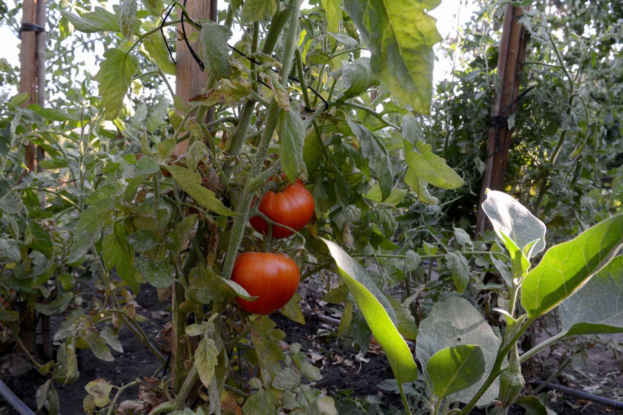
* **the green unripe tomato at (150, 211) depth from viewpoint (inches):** 28.6
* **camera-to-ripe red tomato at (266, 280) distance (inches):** 28.6
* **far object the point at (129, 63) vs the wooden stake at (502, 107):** wooden stake at (502, 107)
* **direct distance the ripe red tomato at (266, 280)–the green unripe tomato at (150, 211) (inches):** 6.7
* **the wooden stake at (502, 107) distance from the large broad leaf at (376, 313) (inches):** 48.0
